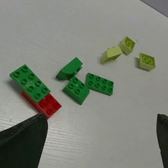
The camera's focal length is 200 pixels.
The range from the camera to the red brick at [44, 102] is 33.7cm.
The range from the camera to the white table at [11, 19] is 37.7cm.
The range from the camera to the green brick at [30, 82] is 32.7cm.
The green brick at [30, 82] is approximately 3.3cm in width.
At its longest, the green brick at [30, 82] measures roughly 6.3cm.
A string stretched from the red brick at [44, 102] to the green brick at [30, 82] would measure 4.2cm.
